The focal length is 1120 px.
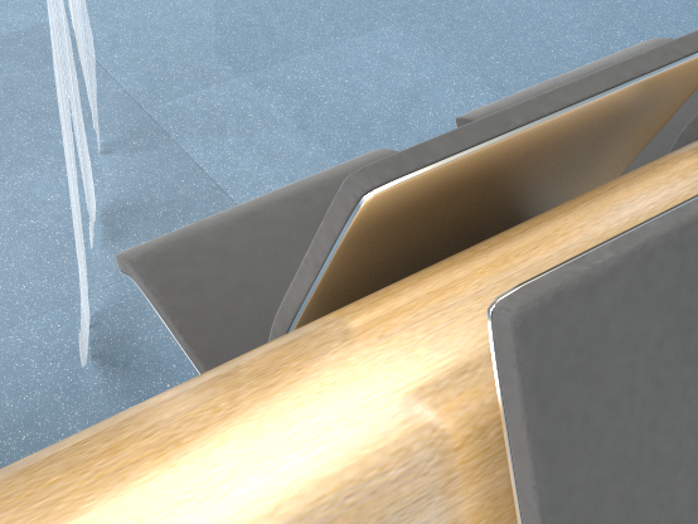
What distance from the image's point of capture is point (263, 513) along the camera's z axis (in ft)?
2.84

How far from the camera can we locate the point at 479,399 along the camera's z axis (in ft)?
3.16

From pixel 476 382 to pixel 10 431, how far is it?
3.72 feet

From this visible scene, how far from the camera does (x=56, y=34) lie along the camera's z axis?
5.61 feet

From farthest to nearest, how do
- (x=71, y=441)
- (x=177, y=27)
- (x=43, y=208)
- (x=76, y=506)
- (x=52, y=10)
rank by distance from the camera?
(x=177, y=27)
(x=43, y=208)
(x=52, y=10)
(x=71, y=441)
(x=76, y=506)

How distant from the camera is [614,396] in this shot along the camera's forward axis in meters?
0.94

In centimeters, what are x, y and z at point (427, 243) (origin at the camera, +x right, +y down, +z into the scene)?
(8, -2, 119)

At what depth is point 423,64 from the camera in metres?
2.76

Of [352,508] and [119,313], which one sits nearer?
[352,508]

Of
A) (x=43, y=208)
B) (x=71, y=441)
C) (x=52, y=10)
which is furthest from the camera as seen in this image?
(x=43, y=208)

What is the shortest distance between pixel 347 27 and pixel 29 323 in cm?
125

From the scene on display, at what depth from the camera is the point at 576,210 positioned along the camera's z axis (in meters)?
1.13

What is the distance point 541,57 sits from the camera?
111 inches

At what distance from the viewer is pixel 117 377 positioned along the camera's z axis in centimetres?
196

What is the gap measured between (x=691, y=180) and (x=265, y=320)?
24.4 inches

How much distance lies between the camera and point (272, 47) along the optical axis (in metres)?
2.79

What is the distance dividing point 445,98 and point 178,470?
1910 mm

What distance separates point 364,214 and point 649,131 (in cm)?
47

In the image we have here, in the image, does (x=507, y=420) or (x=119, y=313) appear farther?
(x=119, y=313)

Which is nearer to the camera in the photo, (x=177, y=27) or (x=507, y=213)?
(x=507, y=213)

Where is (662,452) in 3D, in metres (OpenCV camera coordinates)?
(0.27, 0.16, 0.99)

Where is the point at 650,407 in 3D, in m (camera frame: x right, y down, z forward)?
(0.25, 0.12, 0.97)

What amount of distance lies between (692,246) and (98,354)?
1.29 m
